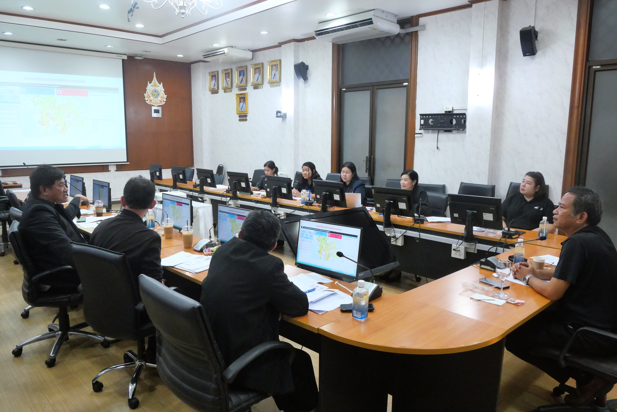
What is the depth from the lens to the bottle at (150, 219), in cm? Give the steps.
Edge pixels: (149, 209), (151, 228)
Real span across the view ≈ 19.1 cm
Span in pixels = √((151 − 149)² + (228 − 209)²) = 19 px
Focal length ≈ 410 px
Depth = focal length × real span ÷ span in pixels = 410 × 19.1 ÷ 19 = 412.2 cm
